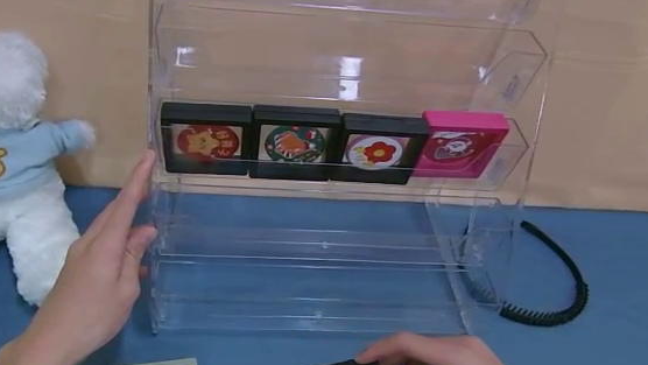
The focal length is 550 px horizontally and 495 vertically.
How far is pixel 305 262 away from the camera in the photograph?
1.940 ft

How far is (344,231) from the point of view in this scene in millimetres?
634

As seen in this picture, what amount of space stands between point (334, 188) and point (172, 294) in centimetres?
24.2

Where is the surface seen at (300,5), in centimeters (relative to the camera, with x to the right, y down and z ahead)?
(-2.1, -17.3, 49.7)

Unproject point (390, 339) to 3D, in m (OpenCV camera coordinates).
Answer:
(0.050, 0.131, 0.417)

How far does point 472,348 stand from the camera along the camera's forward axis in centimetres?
41.4

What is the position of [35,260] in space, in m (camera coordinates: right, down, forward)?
(-0.260, 0.078, 0.477)

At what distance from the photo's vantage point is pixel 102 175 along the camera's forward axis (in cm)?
60.9

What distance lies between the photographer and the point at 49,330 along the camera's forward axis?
0.36 meters

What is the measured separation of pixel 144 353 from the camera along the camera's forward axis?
19.12 inches

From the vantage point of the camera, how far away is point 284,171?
1.562ft

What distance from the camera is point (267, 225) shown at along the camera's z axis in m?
0.62

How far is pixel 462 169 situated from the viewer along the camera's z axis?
0.51 meters

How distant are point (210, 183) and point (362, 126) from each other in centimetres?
24.4

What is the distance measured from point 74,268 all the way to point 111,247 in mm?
31
